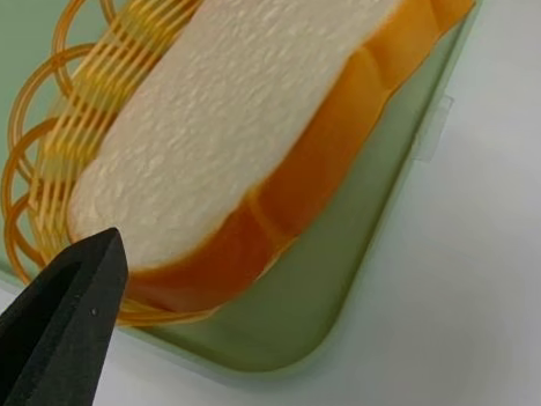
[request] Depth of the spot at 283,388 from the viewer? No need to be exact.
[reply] It's about 277 mm away.
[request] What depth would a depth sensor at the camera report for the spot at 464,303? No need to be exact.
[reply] It's 276 mm away.
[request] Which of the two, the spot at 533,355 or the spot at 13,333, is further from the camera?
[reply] I'd go with the spot at 533,355.
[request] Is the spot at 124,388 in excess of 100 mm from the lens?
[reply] Yes.
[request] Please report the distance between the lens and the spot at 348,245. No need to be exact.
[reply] Roughly 292 mm.
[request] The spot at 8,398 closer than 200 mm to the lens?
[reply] Yes.
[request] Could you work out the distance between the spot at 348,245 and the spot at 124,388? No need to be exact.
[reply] Straight line: 102 mm.
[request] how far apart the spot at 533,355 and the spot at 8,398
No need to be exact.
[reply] Roughly 222 mm in a straight line.
